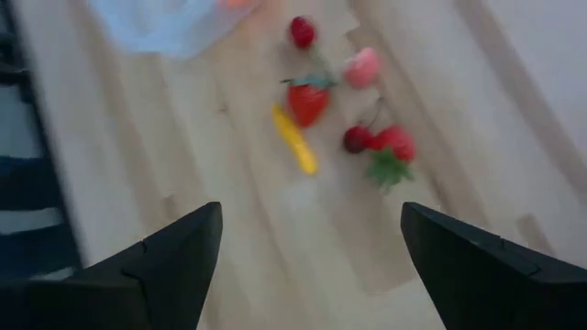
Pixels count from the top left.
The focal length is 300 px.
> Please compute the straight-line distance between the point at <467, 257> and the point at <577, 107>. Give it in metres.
About 0.211 m
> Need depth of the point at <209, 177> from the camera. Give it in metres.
About 0.262 m
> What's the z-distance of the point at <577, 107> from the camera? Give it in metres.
About 0.205 m
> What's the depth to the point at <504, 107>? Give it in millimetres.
About 215 mm
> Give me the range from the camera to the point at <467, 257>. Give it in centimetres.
About 7.5 cm
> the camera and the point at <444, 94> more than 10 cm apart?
Yes
